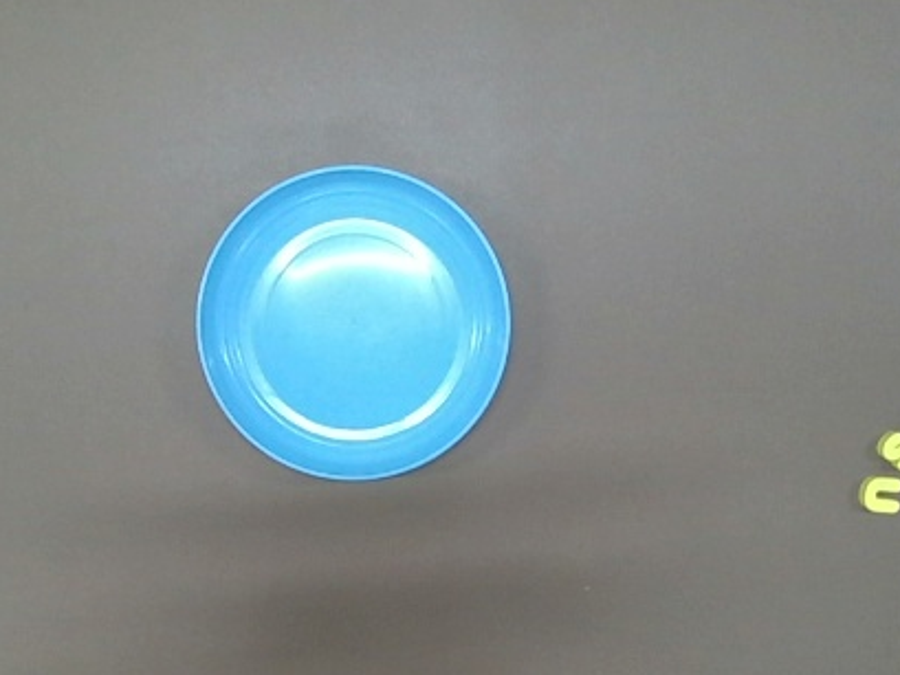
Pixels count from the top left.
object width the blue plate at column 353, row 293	20 centimeters
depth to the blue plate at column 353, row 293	55 centimeters
